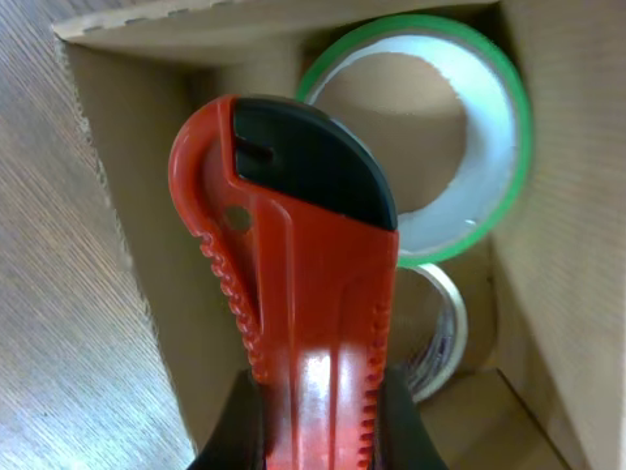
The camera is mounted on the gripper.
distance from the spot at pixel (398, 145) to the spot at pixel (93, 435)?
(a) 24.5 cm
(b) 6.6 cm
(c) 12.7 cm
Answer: (a)
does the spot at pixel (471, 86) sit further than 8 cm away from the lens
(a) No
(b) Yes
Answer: (b)
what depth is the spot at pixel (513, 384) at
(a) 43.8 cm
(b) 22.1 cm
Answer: (b)
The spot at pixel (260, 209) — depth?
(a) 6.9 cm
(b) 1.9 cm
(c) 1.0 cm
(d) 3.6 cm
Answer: (a)
